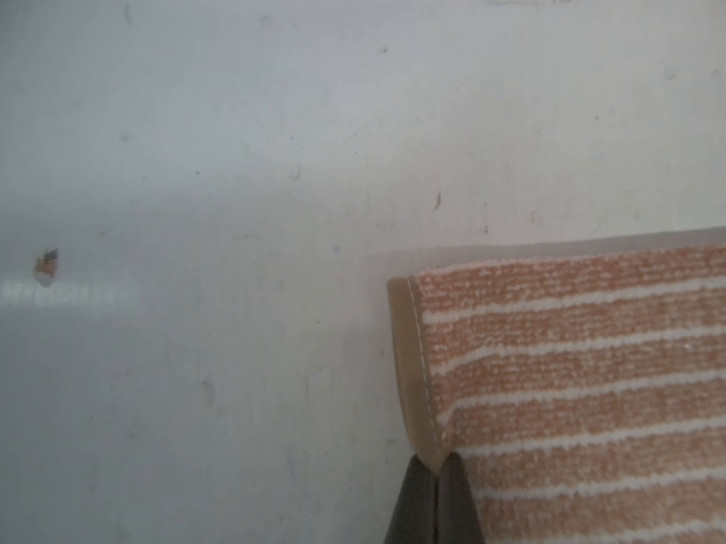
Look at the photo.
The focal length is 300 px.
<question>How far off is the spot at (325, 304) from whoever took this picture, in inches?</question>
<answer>4.1 inches.</answer>
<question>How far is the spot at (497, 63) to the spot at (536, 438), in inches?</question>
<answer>4.7 inches.</answer>
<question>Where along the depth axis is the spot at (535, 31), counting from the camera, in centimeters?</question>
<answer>10.5 centimeters.</answer>
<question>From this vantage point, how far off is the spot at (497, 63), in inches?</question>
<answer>4.2 inches.</answer>
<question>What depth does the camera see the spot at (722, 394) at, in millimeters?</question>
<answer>74 millimeters.</answer>
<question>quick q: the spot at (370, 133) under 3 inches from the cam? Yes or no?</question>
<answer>No.</answer>
